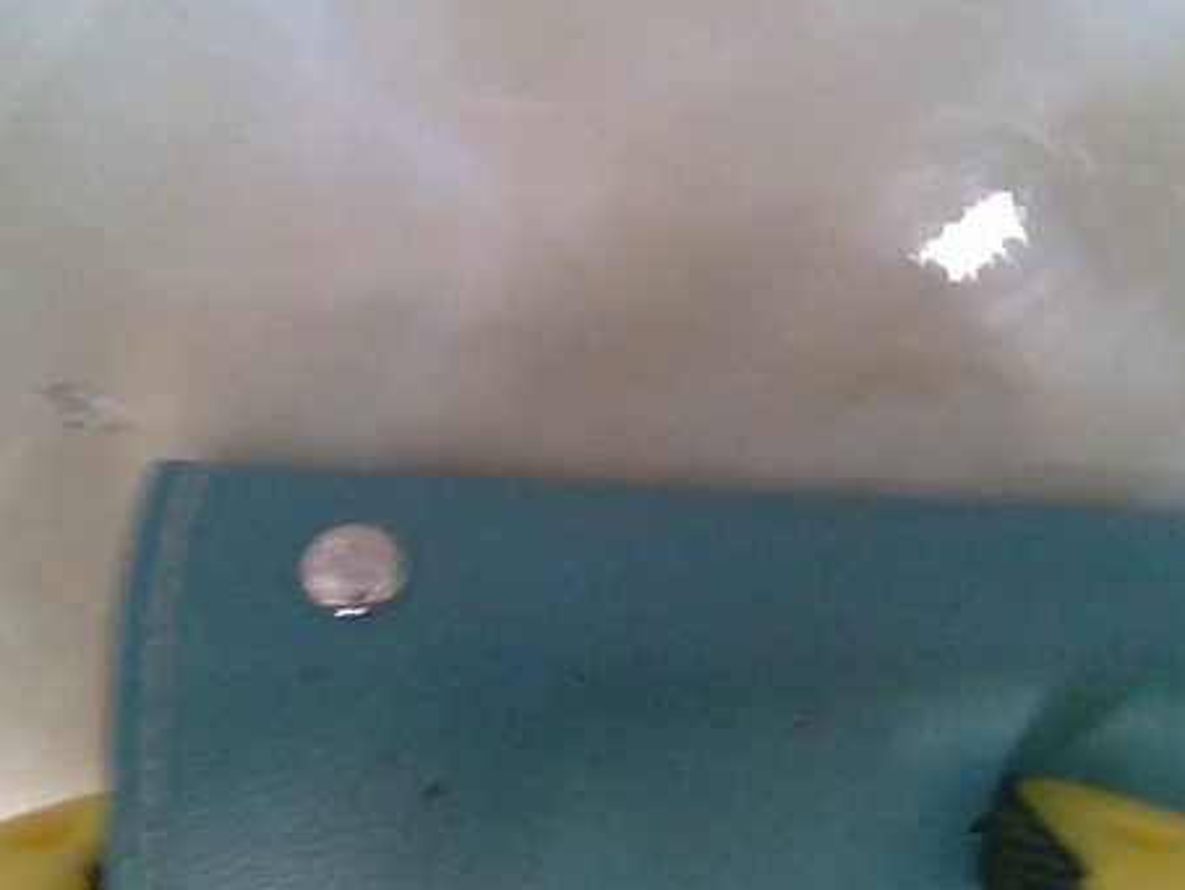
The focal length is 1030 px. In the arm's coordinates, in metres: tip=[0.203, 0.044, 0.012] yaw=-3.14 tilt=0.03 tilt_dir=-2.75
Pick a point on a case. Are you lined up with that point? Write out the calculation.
Case: at (664, 672)
Going straight down, the gripper lands at: (592, 834)
Gap right in the picture ~ 0.006 m
Gap up in the picture ~ 0.023 m
Picture right, in the arm's axes = (cos(yaw), sin(yaw)) = (cos(-3.14), sin(-3.14)) = (-1.000, -0.002)
Picture up, in the arm's axes = (-sin(yaw), cos(yaw)) = (0.002, -1.000)
Move = gap right * picture right + gap up * picture up = 0.006 * (-1.000, -0.002) + 0.023 * (0.002, -1.000) = (-0.006, -0.023) m
New position = tip + move = (0.203, 0.044) + (-0.006, -0.023) = (0.197, 0.021) m
Length of the move = sqrt((-0.006)**2 + (-0.023)**2) = 0.024 m
Lined up (within 0.02 m)? 0.024 >= 0.02, so no
